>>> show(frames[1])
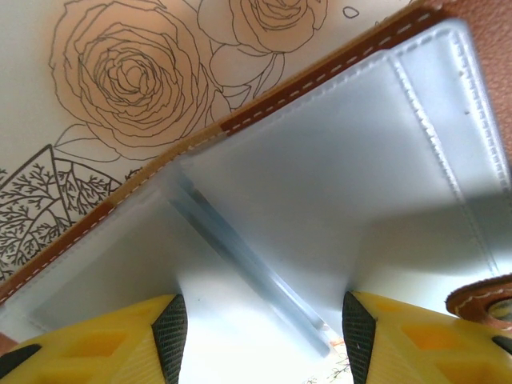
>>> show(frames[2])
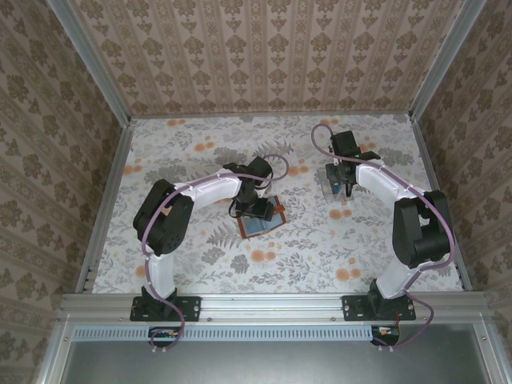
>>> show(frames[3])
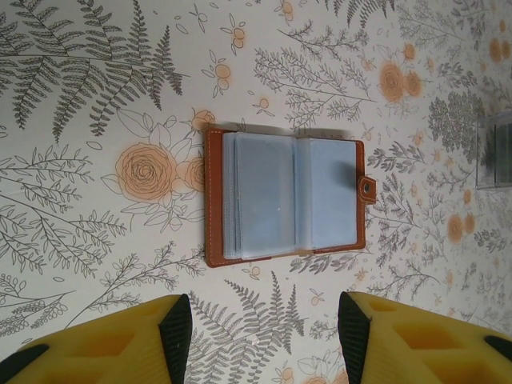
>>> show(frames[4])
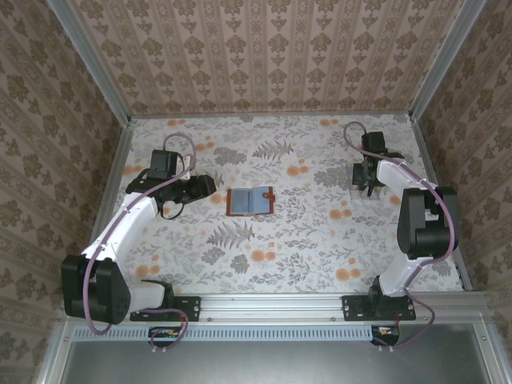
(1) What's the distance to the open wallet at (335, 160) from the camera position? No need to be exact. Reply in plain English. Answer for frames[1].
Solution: 72 mm.
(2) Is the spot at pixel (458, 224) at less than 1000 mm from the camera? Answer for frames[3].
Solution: yes
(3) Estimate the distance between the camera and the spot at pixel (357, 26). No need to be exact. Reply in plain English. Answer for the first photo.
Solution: It's about 86 mm away.
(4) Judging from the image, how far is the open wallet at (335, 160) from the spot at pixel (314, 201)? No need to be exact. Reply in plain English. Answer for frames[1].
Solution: Looks like 12 mm.
